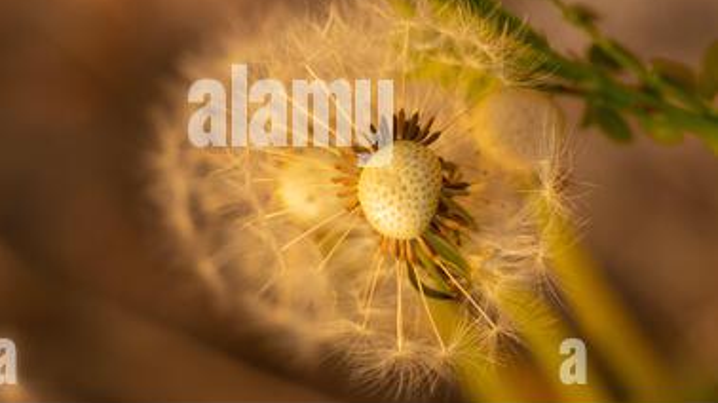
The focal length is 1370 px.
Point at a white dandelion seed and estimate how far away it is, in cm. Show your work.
Position in the image: (373, 219)
Endpoints: (206, 280), (551, 105)
Size in pixels = √((551 - 206)² + (280 - 105)²) = 387 px
Physical size ≈ 3.7 cm
Distance = focal length · physical size / size in pixels = 1370 · 3.7 / 387 = 13.1 cm
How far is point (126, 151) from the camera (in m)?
0.171
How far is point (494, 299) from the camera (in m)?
0.130
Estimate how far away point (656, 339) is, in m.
0.165
